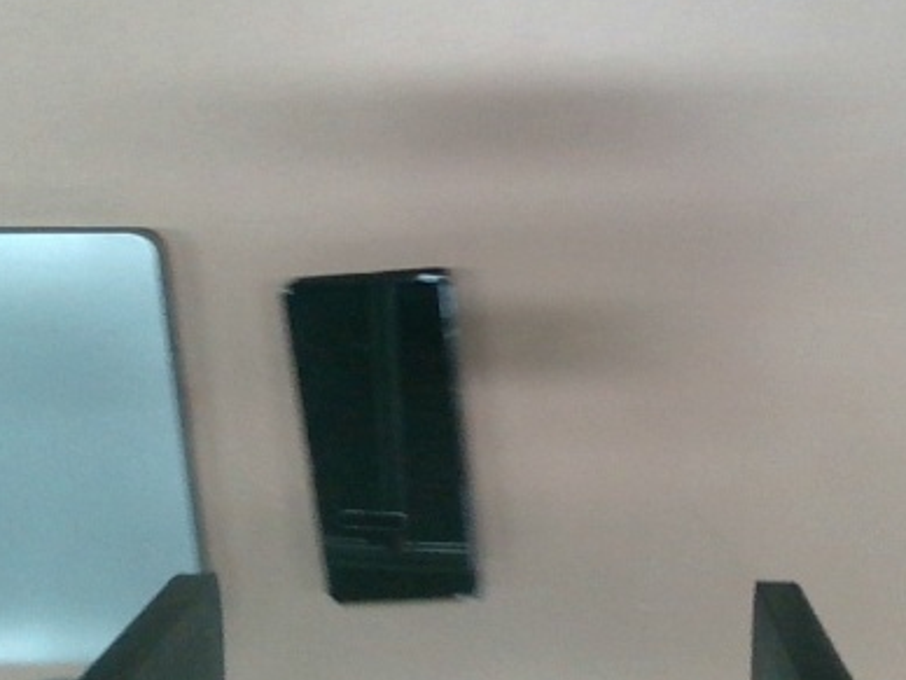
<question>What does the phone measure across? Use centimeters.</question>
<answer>6.8 centimetres.</answer>
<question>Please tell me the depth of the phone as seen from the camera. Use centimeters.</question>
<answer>40.2 centimetres.</answer>
